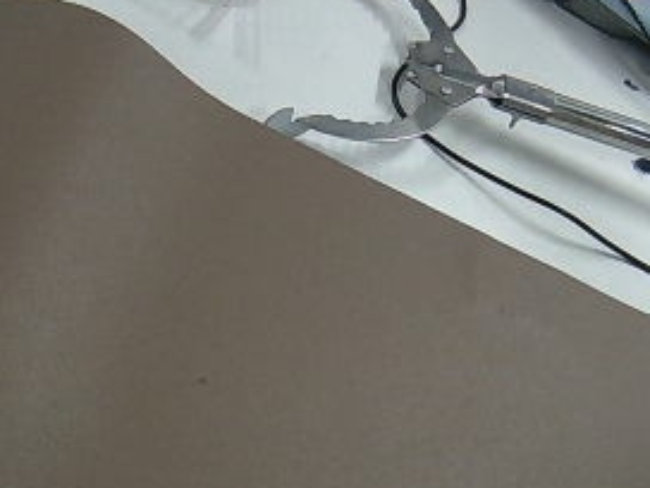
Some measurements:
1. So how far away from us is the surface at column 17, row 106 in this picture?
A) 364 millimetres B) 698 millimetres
A
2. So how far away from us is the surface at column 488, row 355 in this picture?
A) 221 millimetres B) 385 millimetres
B
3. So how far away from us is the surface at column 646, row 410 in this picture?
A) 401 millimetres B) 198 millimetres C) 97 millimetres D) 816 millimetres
A
